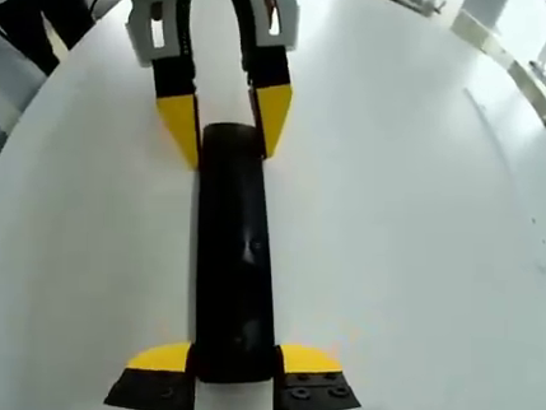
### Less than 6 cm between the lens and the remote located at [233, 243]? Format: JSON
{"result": false}

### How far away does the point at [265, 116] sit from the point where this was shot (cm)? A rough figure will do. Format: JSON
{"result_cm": 14}

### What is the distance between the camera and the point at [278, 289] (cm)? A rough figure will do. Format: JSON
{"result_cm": 14}

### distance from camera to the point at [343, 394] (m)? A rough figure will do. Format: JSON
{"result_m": 0.07}

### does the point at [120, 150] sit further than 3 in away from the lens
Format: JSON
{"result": true}

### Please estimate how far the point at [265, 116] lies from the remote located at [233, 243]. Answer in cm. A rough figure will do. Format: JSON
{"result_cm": 7}

